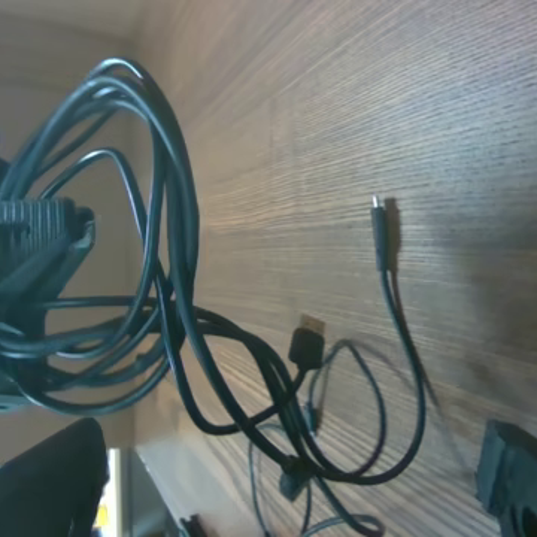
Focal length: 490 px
Prompt: The black plug @ (306, 352) is how far from the camera (cm)?
Response: 33.0 centimetres

Prompt: How far should the hand move laterally to line up with the black plug @ (306, 352) (cm)?
Response: Right 0.3 centimetres

